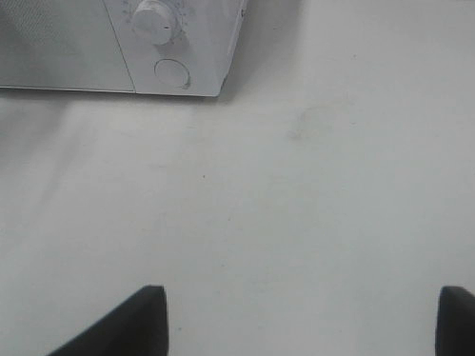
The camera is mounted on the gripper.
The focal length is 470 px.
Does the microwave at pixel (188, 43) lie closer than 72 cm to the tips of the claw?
Yes
